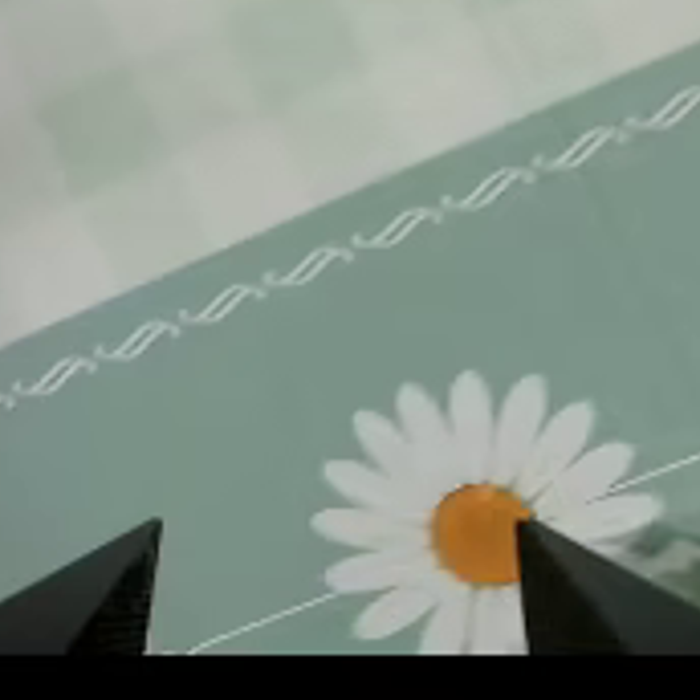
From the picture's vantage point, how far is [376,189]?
356mm

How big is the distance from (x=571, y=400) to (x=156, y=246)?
170 millimetres

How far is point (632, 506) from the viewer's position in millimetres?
352

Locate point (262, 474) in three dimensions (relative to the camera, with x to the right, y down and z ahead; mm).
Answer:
(-33, 48, 355)

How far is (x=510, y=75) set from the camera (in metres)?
0.353

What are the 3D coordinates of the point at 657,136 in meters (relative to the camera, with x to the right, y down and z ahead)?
(0.114, -0.079, 0.349)

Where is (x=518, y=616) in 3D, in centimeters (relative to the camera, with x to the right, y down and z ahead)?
(6.4, 10.1, 35.2)

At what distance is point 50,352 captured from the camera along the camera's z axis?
0.364 meters

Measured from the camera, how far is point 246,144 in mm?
360

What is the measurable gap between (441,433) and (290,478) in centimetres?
6.0

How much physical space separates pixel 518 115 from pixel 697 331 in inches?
4.12

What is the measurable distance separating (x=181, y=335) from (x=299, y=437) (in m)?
0.061

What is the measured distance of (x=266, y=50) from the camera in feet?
1.190

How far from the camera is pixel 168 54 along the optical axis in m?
0.365

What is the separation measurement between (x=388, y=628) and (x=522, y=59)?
220 millimetres

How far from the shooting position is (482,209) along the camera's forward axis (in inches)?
13.93

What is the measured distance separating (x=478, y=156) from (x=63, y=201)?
0.532 feet

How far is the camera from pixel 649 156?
1.147 ft
